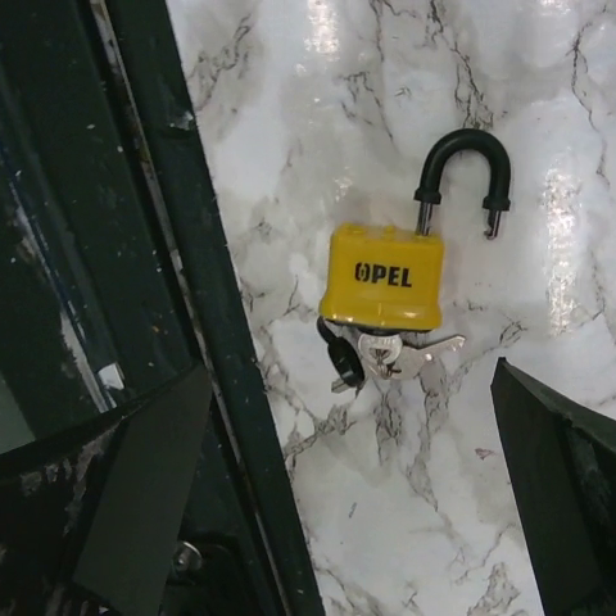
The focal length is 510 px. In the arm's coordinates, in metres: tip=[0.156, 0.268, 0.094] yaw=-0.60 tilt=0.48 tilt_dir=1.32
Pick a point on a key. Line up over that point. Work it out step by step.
Key: at (412, 358)
Spot straight below the gripper: (375, 309)
Offset right in the image ≈ 0.013 m
Offset up in the image ≈ -0.036 m
Image right, in the arm's axes = (cos(yaw), sin(yaw)) = (cos(-0.60), sin(-0.60)) = (0.825, -0.565)
Image up, in the arm's axes = (-sin(yaw), cos(yaw)) = (0.565, 0.825)
Move = offset right × image right + offset up × image up = 0.013 × (0.825, -0.565) + (-0.036) × (0.565, 0.825) = (-0.010, -0.037) m
Target = tip + move = (0.156, 0.268) + (-0.010, -0.037) = (0.146, 0.231) m
Length of the move = √((-0.010)² + (-0.037)²) = 0.038 m
Already lined up (within 0.02 m)? 0.038 ≥ 0.02, so no
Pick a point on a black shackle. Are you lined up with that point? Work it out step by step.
Black shackle: at (475, 140)
Spot straight below the gripper: (375, 309)
Offset right in the image ≈ 0.034 m
Offset up in the image ≈ 0.060 m
Image right, in the arm's axes = (cos(yaw), sin(yaw)) = (cos(-0.60), sin(-0.60)) = (0.825, -0.565)
Image up, in the arm's axes = (-sin(yaw), cos(yaw)) = (0.565, 0.825)
Move = offset right × image right + offset up × image up = 0.034 × (0.825, -0.565) + 0.060 × (0.565, 0.825) = (0.062, 0.030) m
Target = tip + move = (0.156, 0.268) + (0.062, 0.030) = (0.218, 0.298) m
Length of the move = √(0.062² + 0.030²) = 0.069 m
Lined up (within 0.02 m)? 0.069 ≥ 0.02, so no
